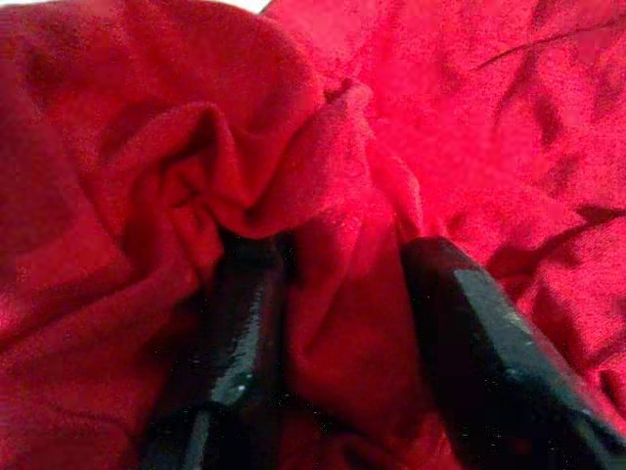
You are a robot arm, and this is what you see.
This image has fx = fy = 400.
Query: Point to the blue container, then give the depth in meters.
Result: I can't spot any blue container.
Query: Where in the image can you see a red garment?
Result: (294,147)
Query: Quick one: depth of the surface at (399,25)? Give it in meters. Tell me briefly.
Result: Roughly 0.114 m.
Query: 0.093 m: is the surface at (295,422) farther than that from the camera? (yes/no)
Result: No.
